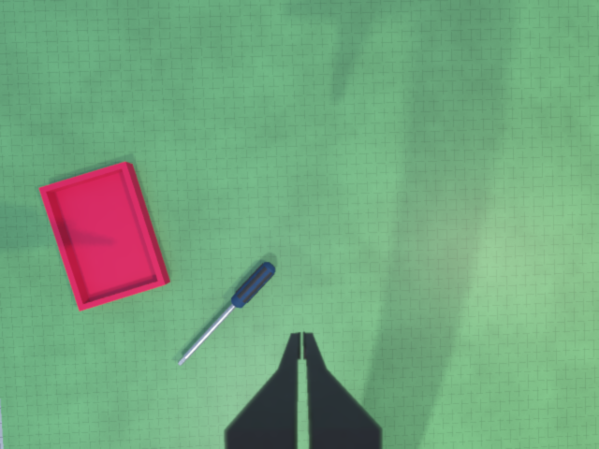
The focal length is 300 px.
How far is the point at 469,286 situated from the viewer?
319 mm

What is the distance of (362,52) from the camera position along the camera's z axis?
31.2 cm

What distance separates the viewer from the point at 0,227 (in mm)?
309

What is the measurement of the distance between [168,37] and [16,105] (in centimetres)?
17.1

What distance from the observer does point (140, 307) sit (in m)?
0.313

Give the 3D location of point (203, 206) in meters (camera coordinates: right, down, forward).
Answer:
(-0.100, -0.019, 0.312)

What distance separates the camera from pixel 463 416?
1.055 ft

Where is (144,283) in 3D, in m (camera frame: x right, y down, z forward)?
(-0.161, 0.062, 0.309)

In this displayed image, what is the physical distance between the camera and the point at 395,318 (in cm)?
31.8

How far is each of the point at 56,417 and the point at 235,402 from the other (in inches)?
7.40

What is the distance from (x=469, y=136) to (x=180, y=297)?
1.147 ft

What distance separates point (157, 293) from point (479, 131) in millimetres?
380

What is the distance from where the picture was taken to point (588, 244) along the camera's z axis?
1.050 feet

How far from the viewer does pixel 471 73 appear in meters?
0.314

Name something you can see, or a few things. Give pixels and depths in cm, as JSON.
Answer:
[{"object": "tray", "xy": [105, 235], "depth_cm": 30.8}, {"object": "screwdriver", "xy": [238, 301], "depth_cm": 29.8}]
